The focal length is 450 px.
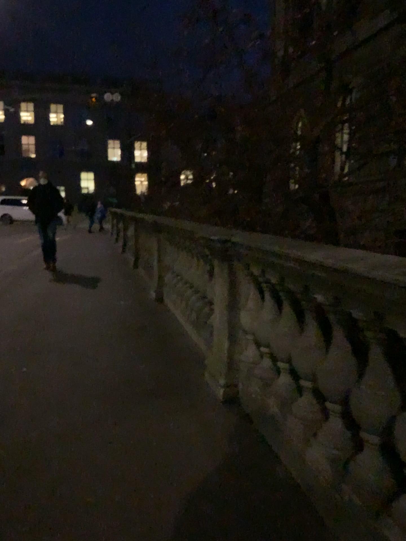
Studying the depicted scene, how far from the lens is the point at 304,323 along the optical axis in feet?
7.02

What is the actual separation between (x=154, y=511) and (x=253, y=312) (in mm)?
1197

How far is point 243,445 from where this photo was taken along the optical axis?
7.66 ft

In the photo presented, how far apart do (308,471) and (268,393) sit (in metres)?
0.59

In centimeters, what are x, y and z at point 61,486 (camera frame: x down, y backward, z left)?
(101, -206, 64)

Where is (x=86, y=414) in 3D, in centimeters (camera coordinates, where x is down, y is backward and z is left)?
(90, -273, 69)

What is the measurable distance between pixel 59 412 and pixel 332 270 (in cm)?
199

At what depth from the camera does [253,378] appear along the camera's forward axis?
265 cm

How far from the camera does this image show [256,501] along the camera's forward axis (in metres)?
1.91

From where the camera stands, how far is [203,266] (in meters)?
4.09

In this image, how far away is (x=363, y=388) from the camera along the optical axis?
5.46 feet

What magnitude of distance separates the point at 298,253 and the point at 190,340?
2.39 metres

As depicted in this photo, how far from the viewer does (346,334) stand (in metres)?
1.78

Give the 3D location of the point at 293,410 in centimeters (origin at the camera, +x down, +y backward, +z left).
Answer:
(70, -220, -44)

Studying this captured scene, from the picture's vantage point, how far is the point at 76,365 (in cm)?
351

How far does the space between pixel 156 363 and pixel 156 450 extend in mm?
1229

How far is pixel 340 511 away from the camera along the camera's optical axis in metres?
1.68

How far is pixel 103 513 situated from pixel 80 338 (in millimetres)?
2441
